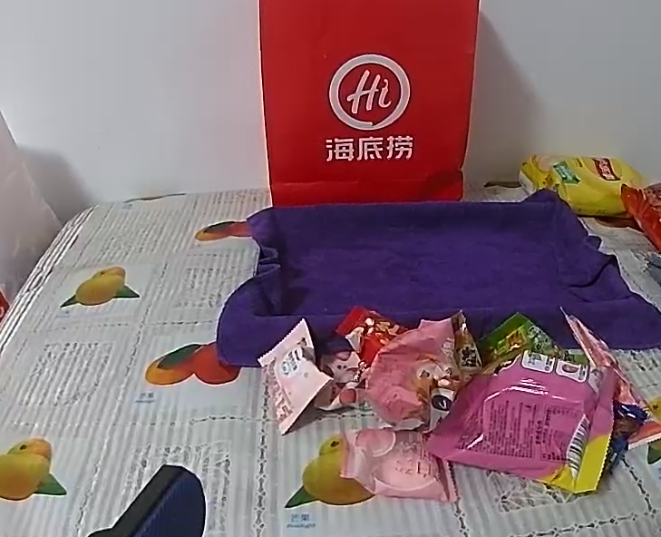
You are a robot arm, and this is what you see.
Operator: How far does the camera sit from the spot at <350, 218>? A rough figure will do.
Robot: 60 cm
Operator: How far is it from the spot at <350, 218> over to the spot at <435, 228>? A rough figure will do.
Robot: 9 cm
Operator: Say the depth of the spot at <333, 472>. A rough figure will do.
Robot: 35 cm
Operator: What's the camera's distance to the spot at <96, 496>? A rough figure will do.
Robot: 33 cm
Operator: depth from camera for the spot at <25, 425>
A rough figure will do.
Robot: 39 cm
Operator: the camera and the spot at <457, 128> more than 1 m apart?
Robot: No
